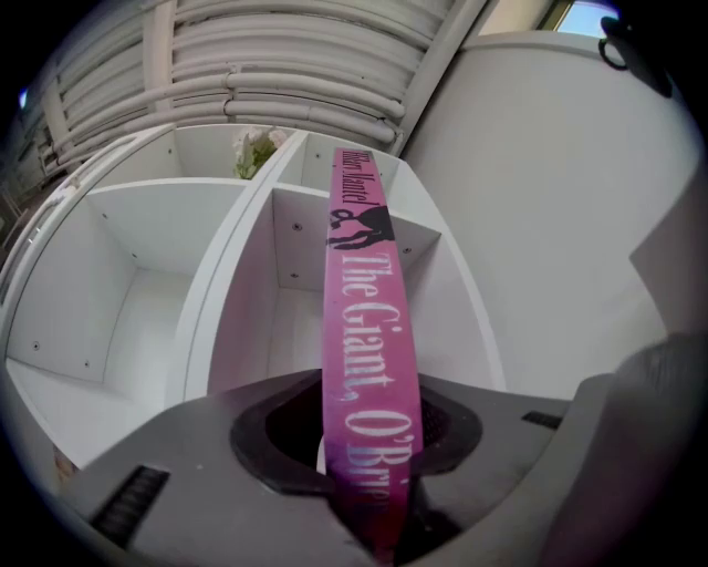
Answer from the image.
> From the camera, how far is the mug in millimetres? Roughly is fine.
mug not visible
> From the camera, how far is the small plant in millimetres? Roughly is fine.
281
